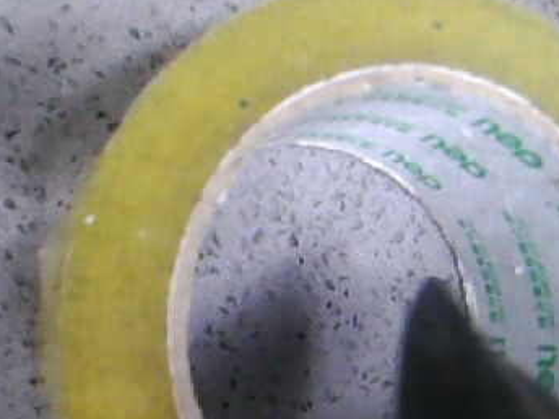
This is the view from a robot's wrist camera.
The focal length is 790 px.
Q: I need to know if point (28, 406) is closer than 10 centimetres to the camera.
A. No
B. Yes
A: A. No
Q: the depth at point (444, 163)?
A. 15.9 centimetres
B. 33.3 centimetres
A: A. 15.9 centimetres
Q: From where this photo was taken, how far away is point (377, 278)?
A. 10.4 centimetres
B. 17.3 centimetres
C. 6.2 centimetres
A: B. 17.3 centimetres
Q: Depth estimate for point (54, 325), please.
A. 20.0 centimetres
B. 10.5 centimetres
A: B. 10.5 centimetres
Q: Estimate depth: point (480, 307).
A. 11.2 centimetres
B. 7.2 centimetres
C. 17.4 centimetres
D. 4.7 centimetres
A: C. 17.4 centimetres
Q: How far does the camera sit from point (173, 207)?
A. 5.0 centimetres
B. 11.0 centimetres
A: B. 11.0 centimetres
